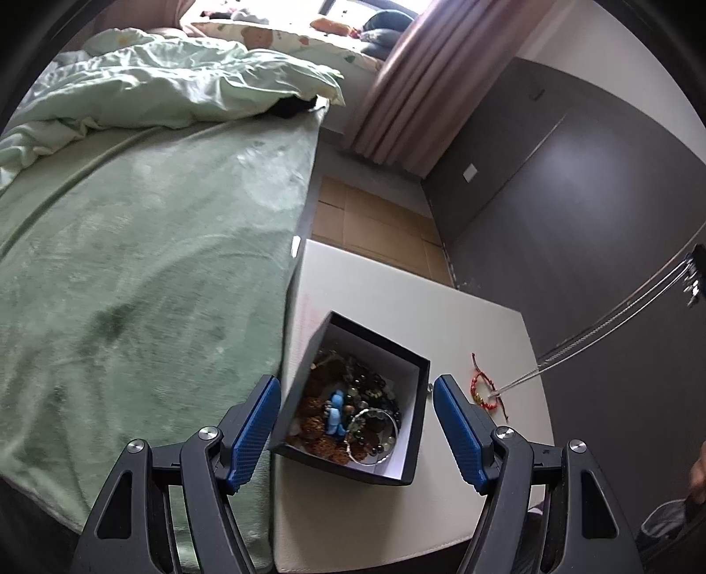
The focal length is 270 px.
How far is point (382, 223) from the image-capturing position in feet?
3.97

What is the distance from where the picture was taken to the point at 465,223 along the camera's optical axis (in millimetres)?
1197

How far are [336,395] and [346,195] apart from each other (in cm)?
118.5

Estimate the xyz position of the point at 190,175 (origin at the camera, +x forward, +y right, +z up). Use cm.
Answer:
(30.3, -23.4, 18.8)

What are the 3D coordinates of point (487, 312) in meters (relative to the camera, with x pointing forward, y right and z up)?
(0.423, 0.225, -0.009)

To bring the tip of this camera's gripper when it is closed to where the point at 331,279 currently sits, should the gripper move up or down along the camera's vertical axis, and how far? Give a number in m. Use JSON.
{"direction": "up", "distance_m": 0.067}

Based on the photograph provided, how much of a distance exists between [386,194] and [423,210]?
0.25 metres

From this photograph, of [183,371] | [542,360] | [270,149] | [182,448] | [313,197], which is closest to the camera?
[182,448]

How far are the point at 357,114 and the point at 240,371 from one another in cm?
151.5

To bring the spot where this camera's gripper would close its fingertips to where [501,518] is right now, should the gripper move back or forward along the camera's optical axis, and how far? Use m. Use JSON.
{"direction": "back", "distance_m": 0.090}

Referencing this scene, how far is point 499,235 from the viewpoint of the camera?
38.41 inches

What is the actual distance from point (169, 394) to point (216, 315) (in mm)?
86

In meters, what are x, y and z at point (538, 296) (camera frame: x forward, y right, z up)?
(0.759, 0.613, 0.034)

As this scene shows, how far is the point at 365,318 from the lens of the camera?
30.6 cm

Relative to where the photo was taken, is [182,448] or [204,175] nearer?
[182,448]

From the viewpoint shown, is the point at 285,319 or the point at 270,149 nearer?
the point at 285,319

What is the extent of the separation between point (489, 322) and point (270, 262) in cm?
34.6

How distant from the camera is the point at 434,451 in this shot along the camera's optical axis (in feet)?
0.82

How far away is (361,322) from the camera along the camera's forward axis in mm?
300

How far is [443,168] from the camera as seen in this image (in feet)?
4.74

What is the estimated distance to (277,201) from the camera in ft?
1.16

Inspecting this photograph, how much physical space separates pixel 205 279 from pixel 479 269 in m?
1.06

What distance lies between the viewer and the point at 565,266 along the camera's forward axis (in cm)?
67.0

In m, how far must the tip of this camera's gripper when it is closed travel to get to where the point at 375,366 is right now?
0.12

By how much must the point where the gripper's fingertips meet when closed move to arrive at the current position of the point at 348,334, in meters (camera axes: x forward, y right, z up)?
(0.098, -0.005, 0.012)

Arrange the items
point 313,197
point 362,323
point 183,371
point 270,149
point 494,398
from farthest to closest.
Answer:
point 313,197 → point 270,149 → point 494,398 → point 362,323 → point 183,371

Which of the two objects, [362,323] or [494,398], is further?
[494,398]
